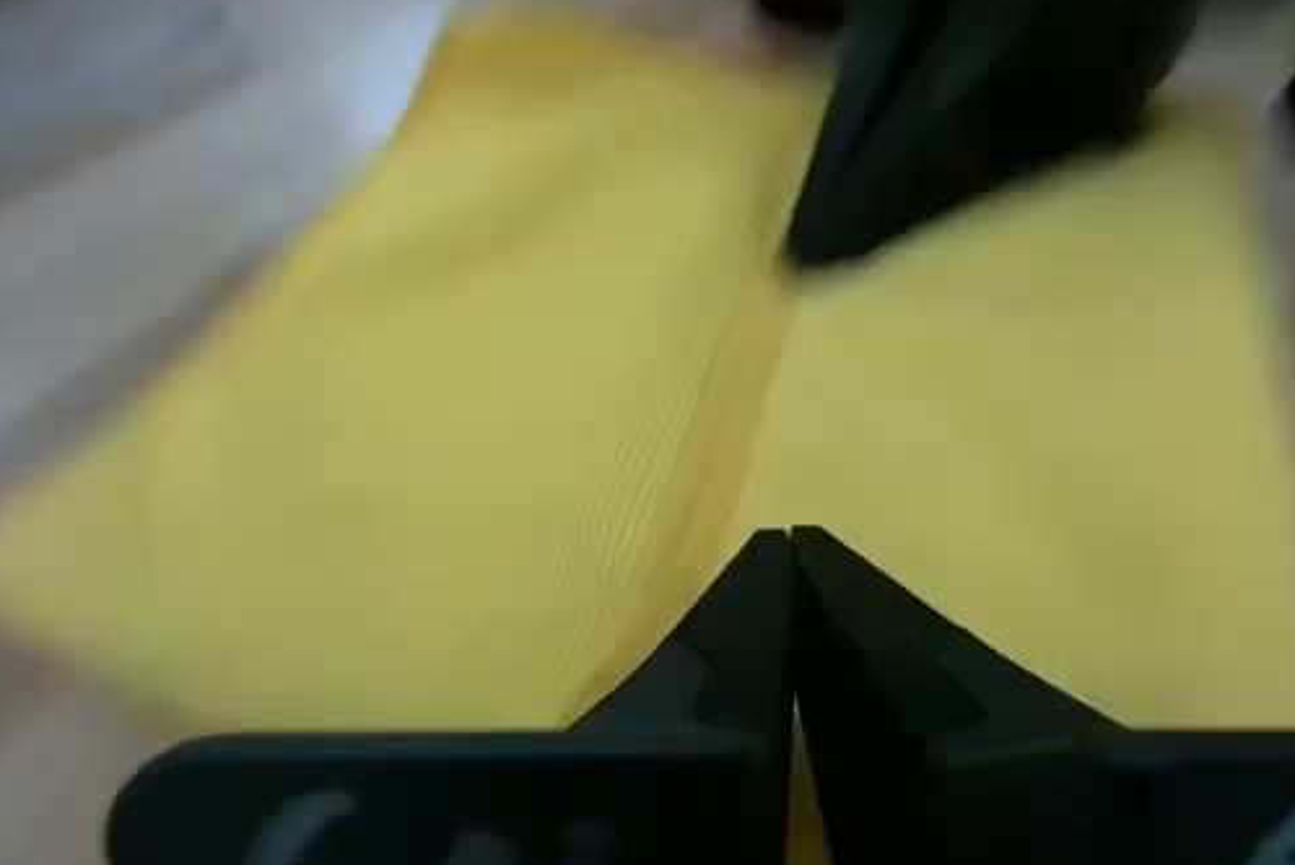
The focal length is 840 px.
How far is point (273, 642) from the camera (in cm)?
13.8
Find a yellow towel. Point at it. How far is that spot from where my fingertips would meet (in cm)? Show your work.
Where the fingertips would meet: pixel (783, 565), depth ≈ 11.0 cm
Yellow towel: pixel (400, 518), depth ≈ 15.2 cm
Forward = object depth - fingertip depth = 15.2 - 11.0 = 4.2 cm
Right of the fingertips ≈ -6.5 cm
Down from the fingertips ≈ -0.1 cm
Distance = sqrt(forward^2 + right^2 + down^2) = sqrt(4.2^2 + (-6.5)^2 + (-0.1)^2) = 7.7 cm
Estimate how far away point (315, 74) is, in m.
0.30
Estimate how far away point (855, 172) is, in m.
0.19
